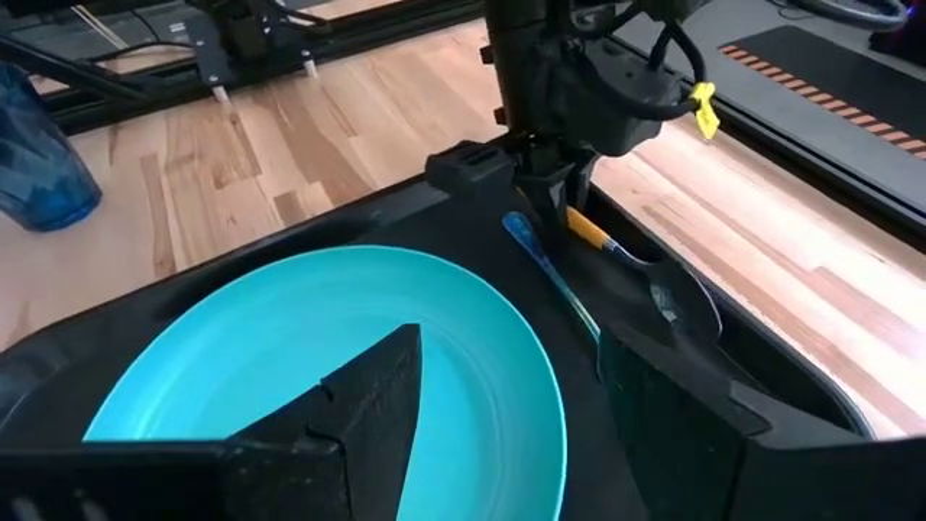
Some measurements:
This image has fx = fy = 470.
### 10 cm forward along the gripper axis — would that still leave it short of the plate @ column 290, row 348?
yes

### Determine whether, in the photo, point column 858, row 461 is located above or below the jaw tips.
below

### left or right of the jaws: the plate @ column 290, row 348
left

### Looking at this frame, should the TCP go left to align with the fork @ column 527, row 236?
no

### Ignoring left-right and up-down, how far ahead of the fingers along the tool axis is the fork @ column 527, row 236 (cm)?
roughly 26.0 cm

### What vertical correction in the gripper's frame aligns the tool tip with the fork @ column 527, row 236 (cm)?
down 5.7 cm

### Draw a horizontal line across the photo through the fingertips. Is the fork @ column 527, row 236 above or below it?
above

